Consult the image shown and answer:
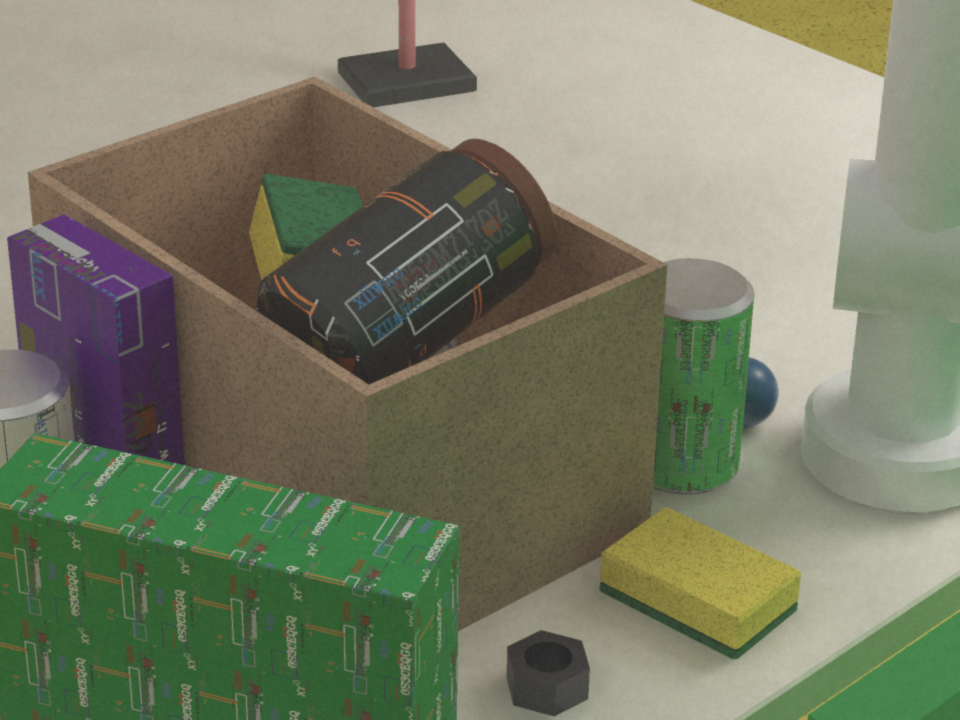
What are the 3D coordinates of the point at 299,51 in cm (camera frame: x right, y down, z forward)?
(-14.3, -24.4, 184.7)

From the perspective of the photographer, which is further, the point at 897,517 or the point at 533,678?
the point at 897,517

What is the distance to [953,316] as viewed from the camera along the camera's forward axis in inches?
50.09

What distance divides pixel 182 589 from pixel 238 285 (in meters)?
0.422

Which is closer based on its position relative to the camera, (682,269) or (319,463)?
(319,463)

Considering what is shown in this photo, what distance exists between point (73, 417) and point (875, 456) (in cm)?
44.3

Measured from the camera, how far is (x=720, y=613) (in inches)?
47.16

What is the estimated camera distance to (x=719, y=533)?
4.118 feet

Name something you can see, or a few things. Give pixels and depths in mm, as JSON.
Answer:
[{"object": "nut", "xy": [547, 673], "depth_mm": 1162}, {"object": "jar", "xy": [415, 262], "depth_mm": 1160}]

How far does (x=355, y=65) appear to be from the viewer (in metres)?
1.790

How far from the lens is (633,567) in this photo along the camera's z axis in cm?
122.9

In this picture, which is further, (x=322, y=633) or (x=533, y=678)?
(x=533, y=678)

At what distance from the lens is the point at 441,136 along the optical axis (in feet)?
5.649

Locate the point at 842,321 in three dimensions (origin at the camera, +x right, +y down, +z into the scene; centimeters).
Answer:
(23.3, -2.5, 150.1)

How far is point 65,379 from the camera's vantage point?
1203 mm

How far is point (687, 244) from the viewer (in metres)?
1.586

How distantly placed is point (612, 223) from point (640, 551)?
419 millimetres

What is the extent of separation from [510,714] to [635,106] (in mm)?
716
